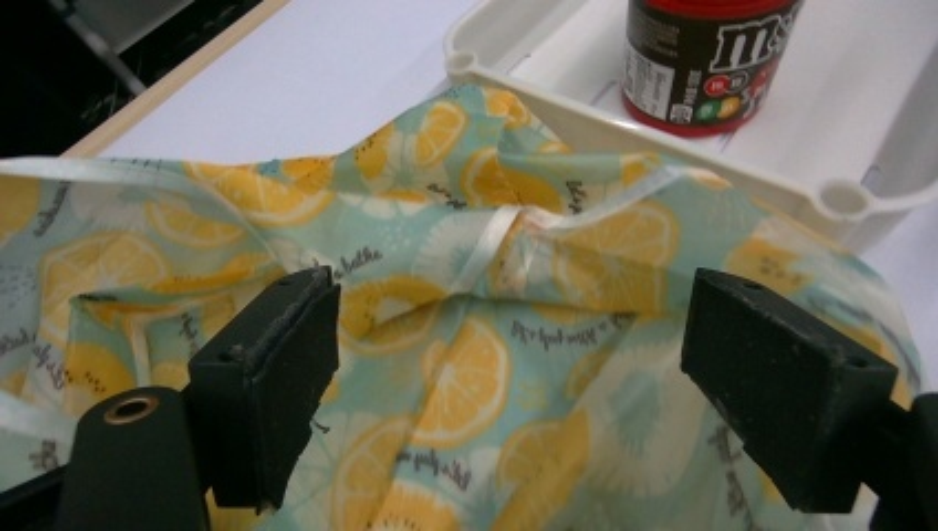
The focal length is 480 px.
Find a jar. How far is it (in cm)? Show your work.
Location: (709, 60)
Edges: (627, 68), (777, 68)
Size in the image = 777 − 627 = 150 px
Real size ≈ 6.0 cm
Distance from the camera = focal length × real size ÷ size in the image = 480 × 6.0 ÷ 150 = 19.2 cm
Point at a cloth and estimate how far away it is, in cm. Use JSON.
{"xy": [487, 366], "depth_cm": 17.9}
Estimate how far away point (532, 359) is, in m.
0.18
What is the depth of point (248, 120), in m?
0.30
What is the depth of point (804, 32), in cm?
24.4
